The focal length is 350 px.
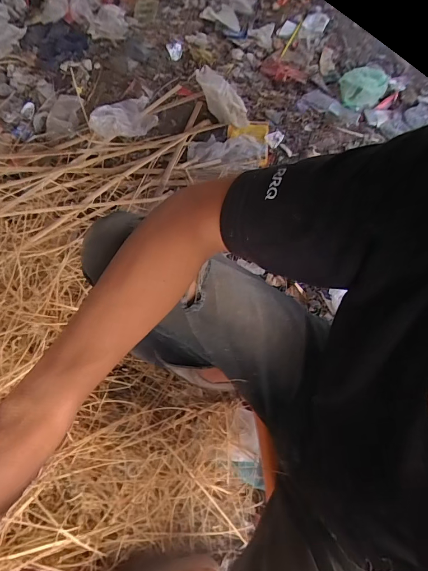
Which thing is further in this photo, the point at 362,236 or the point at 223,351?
the point at 223,351

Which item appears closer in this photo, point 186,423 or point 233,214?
point 233,214

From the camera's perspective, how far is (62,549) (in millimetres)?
657

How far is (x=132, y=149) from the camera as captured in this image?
103.7cm

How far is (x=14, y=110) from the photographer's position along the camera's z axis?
1.137 metres

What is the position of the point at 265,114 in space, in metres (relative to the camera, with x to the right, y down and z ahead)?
(0.166, -0.547, 1.120)

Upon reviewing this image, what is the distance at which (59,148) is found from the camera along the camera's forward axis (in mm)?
1060

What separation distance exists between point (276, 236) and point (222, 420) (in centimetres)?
59.8

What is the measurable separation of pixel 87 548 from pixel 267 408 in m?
0.468

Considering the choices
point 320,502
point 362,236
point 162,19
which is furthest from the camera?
point 162,19

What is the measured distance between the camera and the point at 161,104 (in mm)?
1118

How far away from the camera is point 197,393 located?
83.7cm

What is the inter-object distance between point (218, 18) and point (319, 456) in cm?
149.6

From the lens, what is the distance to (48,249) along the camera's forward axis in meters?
0.938

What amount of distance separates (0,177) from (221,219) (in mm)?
948

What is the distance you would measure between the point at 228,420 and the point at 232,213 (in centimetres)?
59.5

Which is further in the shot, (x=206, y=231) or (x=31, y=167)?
(x=31, y=167)

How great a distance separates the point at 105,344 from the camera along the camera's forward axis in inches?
12.43

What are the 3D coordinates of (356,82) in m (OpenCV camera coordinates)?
(0.459, -0.654, 1.124)

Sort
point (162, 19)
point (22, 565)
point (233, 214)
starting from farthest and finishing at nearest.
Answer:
point (162, 19), point (22, 565), point (233, 214)

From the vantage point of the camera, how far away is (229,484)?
2.421ft

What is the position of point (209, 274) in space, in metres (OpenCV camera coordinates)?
(-0.006, -0.014, 0.434)

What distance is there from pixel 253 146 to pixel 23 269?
73.8 centimetres
